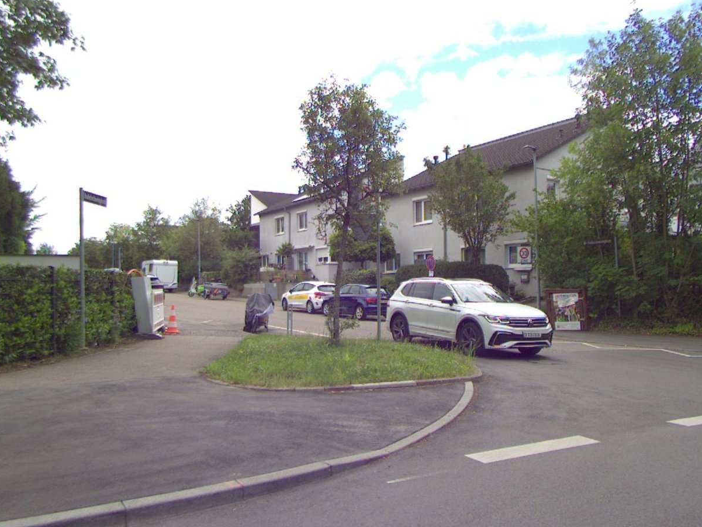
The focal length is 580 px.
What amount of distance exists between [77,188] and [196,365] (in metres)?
4.36

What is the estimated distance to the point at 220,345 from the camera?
11.6 metres

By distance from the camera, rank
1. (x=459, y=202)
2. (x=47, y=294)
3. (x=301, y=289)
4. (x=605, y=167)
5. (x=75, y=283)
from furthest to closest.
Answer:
(x=301, y=289), (x=459, y=202), (x=605, y=167), (x=75, y=283), (x=47, y=294)

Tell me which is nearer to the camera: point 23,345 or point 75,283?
point 23,345

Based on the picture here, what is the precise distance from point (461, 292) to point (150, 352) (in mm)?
7633

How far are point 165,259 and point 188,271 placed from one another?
3.20 metres

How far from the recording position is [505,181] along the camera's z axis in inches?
1049

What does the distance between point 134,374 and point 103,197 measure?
5.01m

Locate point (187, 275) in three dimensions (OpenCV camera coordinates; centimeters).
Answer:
(-1485, 104, 5170)

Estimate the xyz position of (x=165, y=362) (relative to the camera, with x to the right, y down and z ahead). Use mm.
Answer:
(-3041, 1554, 9280)

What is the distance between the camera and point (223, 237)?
45.8 metres

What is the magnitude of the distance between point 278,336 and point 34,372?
5.56 meters

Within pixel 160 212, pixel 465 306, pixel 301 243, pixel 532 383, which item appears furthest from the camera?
pixel 160 212

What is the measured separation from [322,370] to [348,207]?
4270mm

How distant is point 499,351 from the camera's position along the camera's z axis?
12.7 meters

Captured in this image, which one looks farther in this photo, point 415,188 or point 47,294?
point 415,188

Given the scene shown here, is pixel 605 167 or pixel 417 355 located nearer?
pixel 417 355

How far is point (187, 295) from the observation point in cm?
3725

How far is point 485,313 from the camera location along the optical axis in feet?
40.0

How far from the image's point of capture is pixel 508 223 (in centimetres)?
2241

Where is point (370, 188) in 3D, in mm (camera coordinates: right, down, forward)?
(394, -1439, 11590)

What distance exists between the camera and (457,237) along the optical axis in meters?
29.2

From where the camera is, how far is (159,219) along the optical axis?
6484 cm
